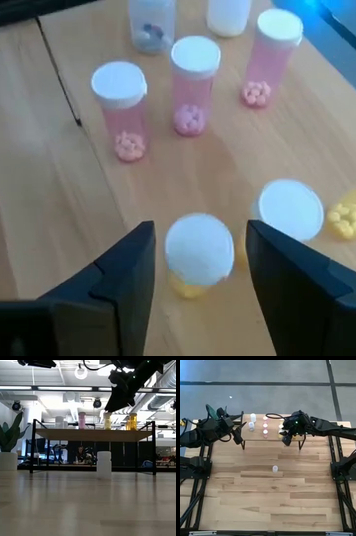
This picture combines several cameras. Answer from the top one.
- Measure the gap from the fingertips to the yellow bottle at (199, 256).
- Approximately 0.016 m.
